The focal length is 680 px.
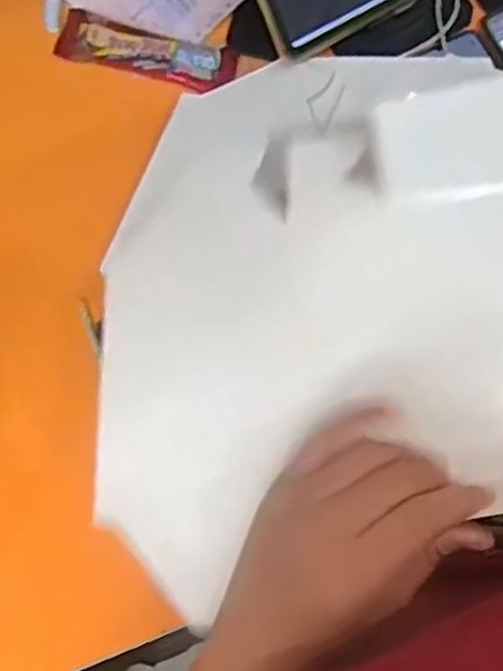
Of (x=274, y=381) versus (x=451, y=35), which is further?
(x=451, y=35)

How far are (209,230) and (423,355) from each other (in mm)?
157

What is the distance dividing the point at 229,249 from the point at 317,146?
0.270 feet

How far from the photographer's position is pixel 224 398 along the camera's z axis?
41.5 cm

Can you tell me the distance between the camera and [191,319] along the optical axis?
0.430 metres

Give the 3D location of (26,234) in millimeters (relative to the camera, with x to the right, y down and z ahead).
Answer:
(-225, -100, 782)

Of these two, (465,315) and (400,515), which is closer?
(400,515)

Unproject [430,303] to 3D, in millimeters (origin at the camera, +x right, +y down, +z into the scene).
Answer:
(104, -17, 385)

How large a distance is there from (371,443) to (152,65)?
0.469 meters

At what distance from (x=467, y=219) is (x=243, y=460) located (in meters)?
0.190

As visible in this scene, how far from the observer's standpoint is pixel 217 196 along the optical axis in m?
0.454

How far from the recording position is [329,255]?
1.352 feet

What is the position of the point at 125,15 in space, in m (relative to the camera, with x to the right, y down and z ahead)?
(-0.104, -0.282, 0.679)

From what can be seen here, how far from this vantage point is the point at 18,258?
78.6 centimetres

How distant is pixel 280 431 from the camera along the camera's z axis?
1.327ft

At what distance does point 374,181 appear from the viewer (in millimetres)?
408

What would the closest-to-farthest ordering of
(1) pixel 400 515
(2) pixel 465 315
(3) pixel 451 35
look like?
(1) pixel 400 515
(2) pixel 465 315
(3) pixel 451 35

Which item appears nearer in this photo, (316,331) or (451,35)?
(316,331)

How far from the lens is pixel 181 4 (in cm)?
67.0

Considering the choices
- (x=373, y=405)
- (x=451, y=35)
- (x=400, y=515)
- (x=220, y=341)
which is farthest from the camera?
(x=451, y=35)

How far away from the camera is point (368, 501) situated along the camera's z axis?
28.0 centimetres

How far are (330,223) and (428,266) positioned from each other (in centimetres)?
6.6

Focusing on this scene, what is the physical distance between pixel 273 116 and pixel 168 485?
25.3cm
